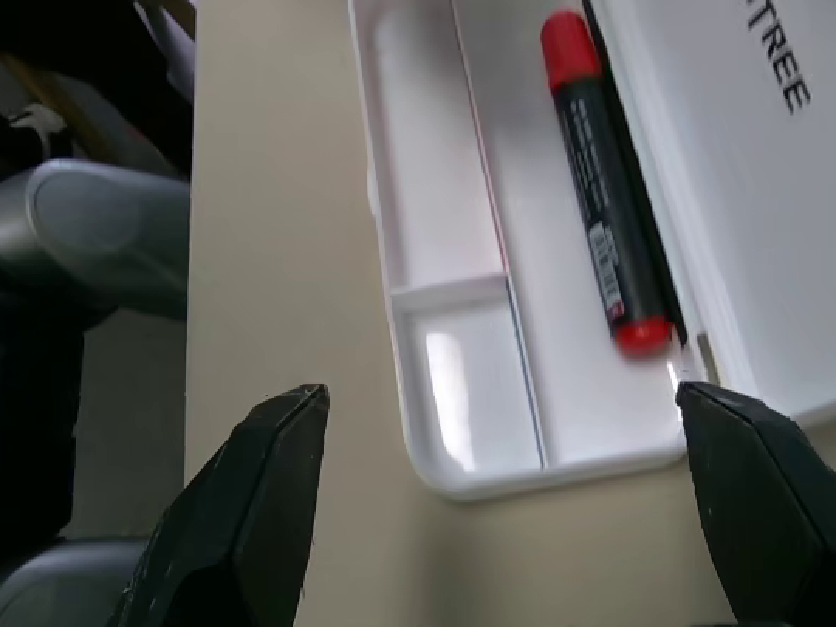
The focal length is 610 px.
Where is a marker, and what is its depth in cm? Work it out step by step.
Location: (640, 324)
Endpoints: (578, 190), (627, 177)
Size in pixels = sqrt((627 - 578)^2 + (190 - 177)^2) = 51 px
Real size: about 1.5 cm
Distance = focal length * real size / size in pixels = 610 * 1.5 / 51 = 17.9 cm
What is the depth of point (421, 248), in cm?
20.2
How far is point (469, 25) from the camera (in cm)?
22.7
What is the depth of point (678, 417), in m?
0.172
